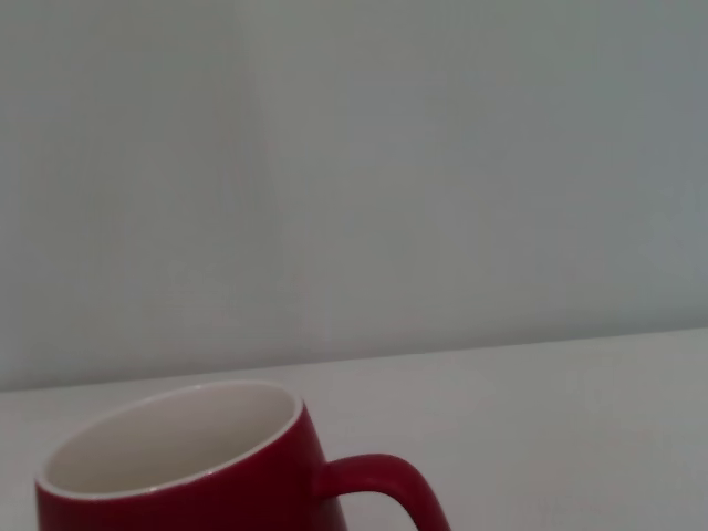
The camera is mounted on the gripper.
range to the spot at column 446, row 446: 40 cm.
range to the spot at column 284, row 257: 53 cm.
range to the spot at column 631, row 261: 50 cm.
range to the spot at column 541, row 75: 47 cm.
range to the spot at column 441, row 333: 54 cm.
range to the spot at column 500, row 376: 48 cm.
